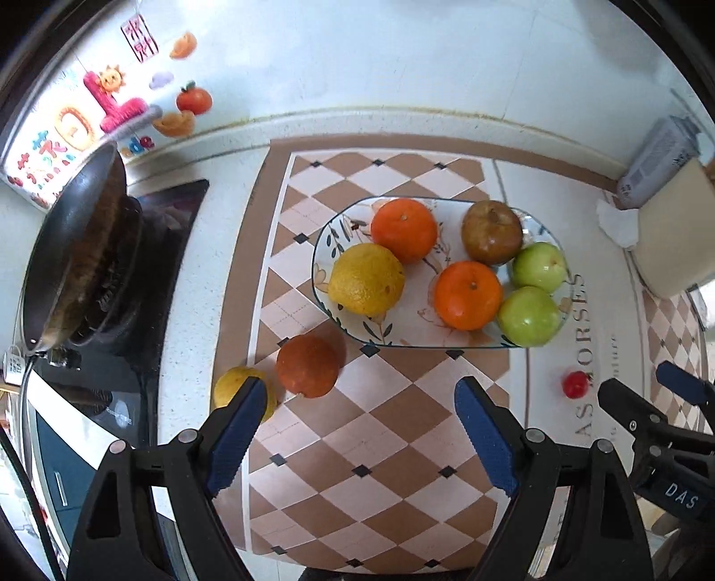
range the surface at (313, 418) to the surface at (204, 271) - 8.7 in
the surface at (313, 418) vs the surface at (214, 219) nearer - the surface at (313, 418)
the surface at (204, 271) z distance from camera - 11.9 in
